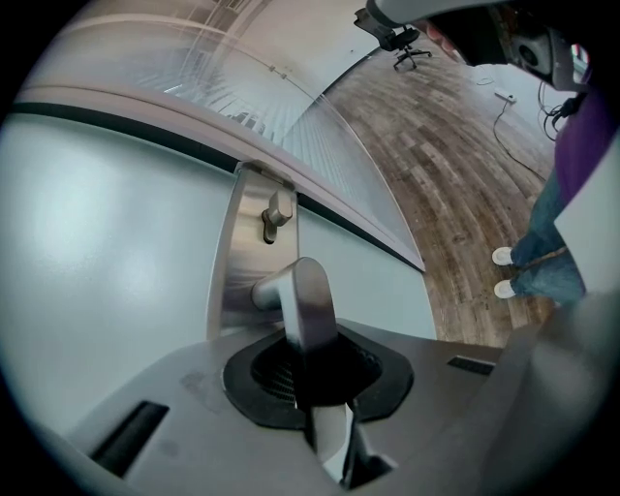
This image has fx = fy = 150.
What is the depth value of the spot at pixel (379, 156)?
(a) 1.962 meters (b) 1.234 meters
b
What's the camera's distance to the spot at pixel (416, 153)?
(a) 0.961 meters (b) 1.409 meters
a
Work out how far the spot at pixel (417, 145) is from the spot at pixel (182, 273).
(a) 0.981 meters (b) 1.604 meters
b
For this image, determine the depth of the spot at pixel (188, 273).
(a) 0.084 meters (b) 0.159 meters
a
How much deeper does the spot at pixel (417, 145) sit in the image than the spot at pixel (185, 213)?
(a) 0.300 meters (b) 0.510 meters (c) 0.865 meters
c
